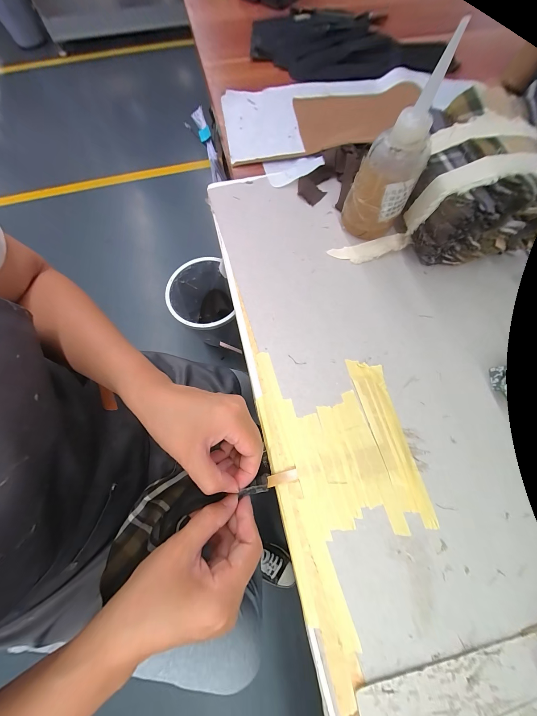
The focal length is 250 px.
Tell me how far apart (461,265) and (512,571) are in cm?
32.4

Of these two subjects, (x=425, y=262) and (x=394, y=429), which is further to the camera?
(x=425, y=262)

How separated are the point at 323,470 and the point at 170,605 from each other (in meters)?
0.149

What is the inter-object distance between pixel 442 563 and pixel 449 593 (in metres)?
0.021

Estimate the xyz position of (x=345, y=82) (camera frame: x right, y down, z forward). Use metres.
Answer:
(0.143, -0.511, 0.468)

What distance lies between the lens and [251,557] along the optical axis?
0.188 m

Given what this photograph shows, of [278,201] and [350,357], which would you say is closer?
[350,357]

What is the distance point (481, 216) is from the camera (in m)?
0.251

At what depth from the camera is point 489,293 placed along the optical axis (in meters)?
0.310

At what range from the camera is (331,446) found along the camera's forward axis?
0.247 metres

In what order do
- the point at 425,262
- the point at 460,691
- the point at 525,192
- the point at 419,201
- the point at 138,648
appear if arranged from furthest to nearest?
the point at 425,262 > the point at 419,201 > the point at 525,192 > the point at 460,691 > the point at 138,648

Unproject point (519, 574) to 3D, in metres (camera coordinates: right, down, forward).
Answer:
(0.216, 0.187, 0.218)

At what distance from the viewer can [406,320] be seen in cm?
29.6

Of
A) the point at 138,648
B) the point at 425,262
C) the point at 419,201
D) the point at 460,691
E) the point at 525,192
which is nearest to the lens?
the point at 138,648

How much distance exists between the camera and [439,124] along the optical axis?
283 millimetres

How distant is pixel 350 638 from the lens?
201 millimetres

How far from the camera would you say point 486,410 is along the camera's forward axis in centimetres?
26.6

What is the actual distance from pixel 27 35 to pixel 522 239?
2827 millimetres

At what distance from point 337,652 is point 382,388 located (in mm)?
220

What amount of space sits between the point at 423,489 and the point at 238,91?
632 millimetres

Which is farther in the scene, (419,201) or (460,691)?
(419,201)

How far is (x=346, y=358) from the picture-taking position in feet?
0.910

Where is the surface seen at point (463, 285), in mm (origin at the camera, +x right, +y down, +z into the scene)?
(242, -90, 313)
